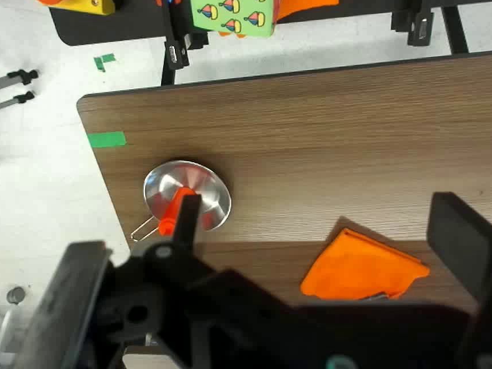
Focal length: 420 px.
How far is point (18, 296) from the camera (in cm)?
201.5
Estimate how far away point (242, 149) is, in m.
0.616
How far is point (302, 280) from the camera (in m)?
0.735
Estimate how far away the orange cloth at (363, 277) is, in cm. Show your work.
True size ≈ 15.1 cm
Endpoints: (317, 257), (401, 294)
Size in the image = √((401 − 317)² + (294 − 257)²) = 92 px
Depth = focal length × true size ÷ size in the image = 420 × 15.1 ÷ 92 = 68.9 cm
